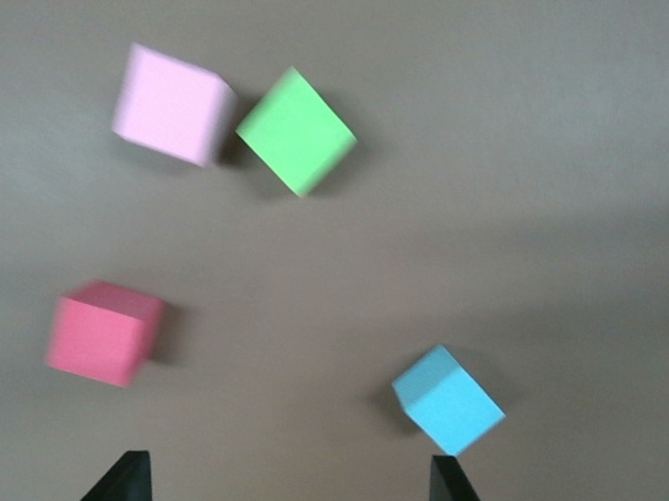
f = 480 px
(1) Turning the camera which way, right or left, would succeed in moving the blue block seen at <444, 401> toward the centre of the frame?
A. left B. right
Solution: B.
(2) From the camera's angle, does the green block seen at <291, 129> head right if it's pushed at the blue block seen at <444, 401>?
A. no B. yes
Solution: B.
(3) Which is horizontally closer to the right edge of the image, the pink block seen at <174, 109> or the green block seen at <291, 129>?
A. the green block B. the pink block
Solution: A.
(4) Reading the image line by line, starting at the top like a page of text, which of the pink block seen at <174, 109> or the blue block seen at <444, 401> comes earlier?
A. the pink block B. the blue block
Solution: A.
